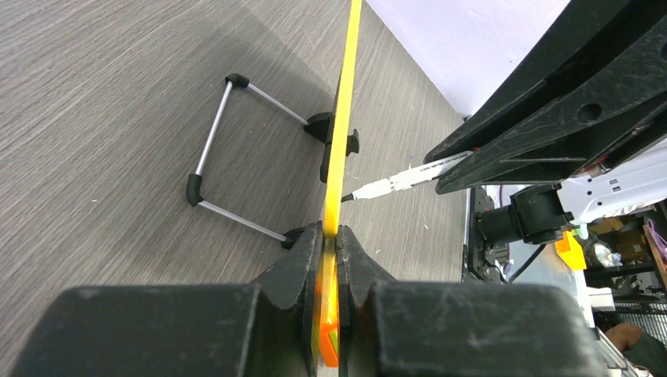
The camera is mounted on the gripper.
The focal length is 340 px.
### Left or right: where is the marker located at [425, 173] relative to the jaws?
right

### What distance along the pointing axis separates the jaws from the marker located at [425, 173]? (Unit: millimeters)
~45 mm

